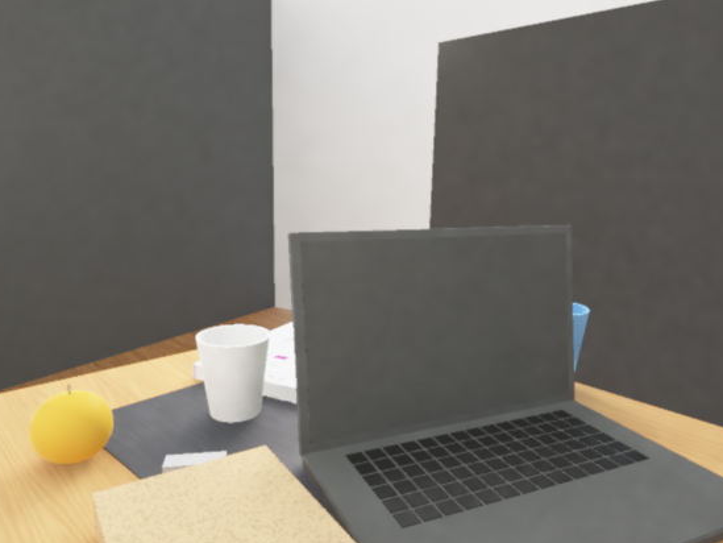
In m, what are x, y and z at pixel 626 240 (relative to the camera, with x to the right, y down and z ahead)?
(0.428, -0.050, 0.870)

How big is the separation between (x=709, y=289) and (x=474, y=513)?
1.938 feet

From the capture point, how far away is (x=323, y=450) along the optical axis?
50.3 cm

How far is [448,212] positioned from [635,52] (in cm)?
43.5

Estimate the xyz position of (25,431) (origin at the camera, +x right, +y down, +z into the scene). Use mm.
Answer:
(-349, 166, 555)

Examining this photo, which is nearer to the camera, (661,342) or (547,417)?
(547,417)

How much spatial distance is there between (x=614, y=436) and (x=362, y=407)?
0.850ft

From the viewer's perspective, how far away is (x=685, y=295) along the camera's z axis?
815 millimetres

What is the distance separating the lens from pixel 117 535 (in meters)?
0.35

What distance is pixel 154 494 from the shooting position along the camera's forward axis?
0.40 m

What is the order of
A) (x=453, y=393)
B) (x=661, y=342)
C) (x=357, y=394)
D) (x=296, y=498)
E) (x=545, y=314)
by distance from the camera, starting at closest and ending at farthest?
1. (x=296, y=498)
2. (x=357, y=394)
3. (x=453, y=393)
4. (x=545, y=314)
5. (x=661, y=342)

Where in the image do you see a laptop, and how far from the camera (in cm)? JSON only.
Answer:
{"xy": [480, 422], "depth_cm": 56.7}

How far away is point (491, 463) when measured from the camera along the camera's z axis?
48.5 cm

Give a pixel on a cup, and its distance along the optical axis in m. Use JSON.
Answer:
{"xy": [233, 369], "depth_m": 0.562}

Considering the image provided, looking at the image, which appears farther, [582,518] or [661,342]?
[661,342]

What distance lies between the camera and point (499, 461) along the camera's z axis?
1.601ft

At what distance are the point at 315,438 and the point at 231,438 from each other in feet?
0.34

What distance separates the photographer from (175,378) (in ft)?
2.30

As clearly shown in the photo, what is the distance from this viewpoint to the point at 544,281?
1.996 ft
